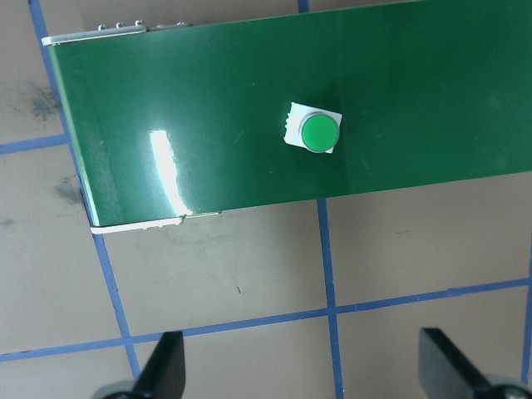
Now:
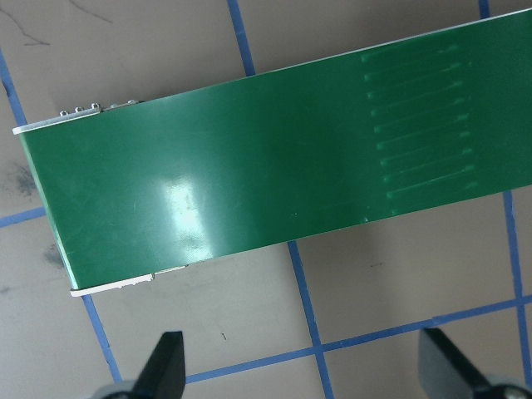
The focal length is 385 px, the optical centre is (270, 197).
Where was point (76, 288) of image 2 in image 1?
[98, 224]
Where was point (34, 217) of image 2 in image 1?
[47, 145]
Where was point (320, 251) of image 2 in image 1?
[348, 212]
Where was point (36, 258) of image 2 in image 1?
[45, 190]
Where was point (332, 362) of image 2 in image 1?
[344, 325]
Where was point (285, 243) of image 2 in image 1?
[313, 201]
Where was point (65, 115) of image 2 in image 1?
[104, 29]
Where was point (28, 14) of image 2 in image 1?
out of view
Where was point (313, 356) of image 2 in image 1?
[326, 317]
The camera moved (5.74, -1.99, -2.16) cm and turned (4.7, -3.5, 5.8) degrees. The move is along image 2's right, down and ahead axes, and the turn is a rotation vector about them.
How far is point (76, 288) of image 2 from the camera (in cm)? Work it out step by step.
In image 1: (98, 224)
Lens distortion: small
Corrected for the turn = (98, 224) rotated by (-4.7, 3.5, -5.8) degrees = (129, 271)
Shift in x = 129 - 76 = 53 px
Pixels from centre = 129 - 270 = -141 px
Depth = (focal length × move right - pixels from centre × move ahead) / shift = (385 × 5.74 - (-141) × (-2.16)) / 53 = (2209.9 - 304.56) / 53 = 1905.34 / 53 = 35.9 cm
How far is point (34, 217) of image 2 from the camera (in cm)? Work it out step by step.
In image 1: (47, 145)
Lens distortion: small
Corrected for the turn = (47, 145) rotated by (-4.7, 3.5, -5.8) degrees = (76, 199)
Shift in x = 76 - 34 = 42 px
Pixels from centre = 76 - 270 = -194 px
Depth = (focal length × move right - pixels from centre × move ahead) / shift = (385 × 5.74 - (-194) × (-2.16)) / 42 = (2209.9 - 419.04) / 42 = 1790.86 / 42 = 42.6 cm
